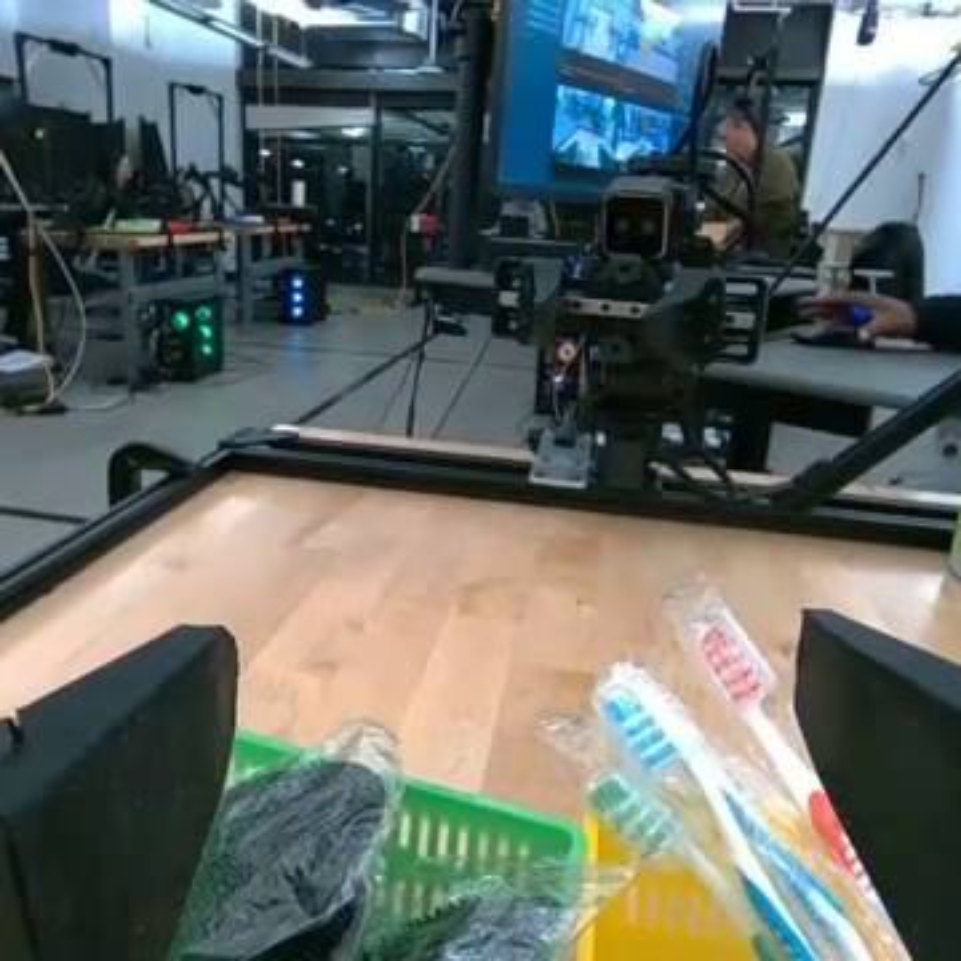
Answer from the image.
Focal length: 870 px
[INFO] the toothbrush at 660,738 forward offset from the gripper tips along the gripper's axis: 0.142 m
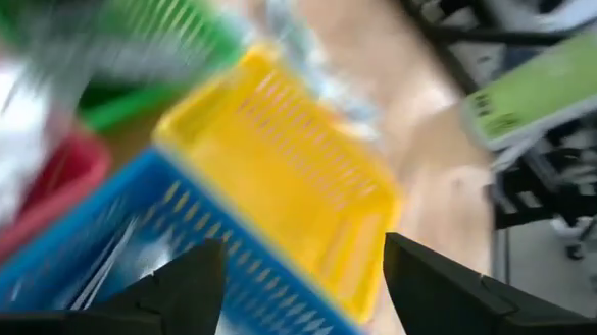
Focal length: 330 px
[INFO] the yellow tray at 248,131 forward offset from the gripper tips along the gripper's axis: 0.155 m
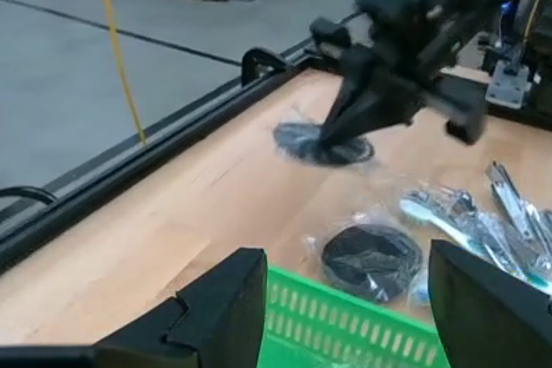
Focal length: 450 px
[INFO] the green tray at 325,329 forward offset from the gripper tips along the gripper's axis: 0.143 m
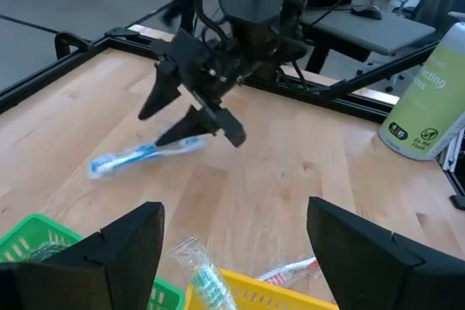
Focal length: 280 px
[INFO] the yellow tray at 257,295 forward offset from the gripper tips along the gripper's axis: 0.082 m
